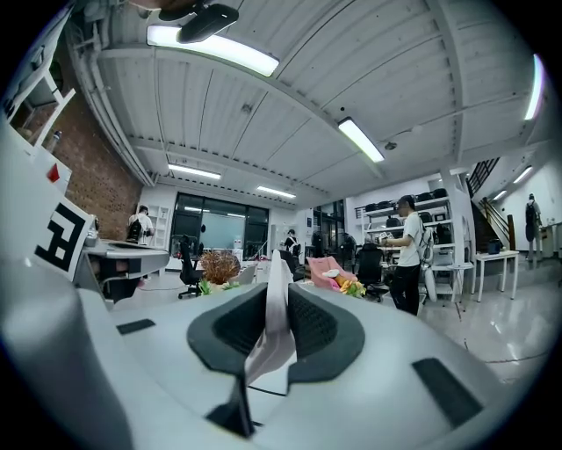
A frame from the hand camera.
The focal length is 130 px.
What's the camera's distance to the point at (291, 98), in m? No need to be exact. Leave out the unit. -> 1.14
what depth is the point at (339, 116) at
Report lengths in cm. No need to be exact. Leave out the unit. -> 153
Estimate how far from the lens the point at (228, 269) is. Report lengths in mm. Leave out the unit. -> 585
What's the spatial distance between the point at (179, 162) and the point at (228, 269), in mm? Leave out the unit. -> 3487
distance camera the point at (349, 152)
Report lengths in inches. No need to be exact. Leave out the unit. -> 88
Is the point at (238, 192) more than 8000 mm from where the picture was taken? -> No
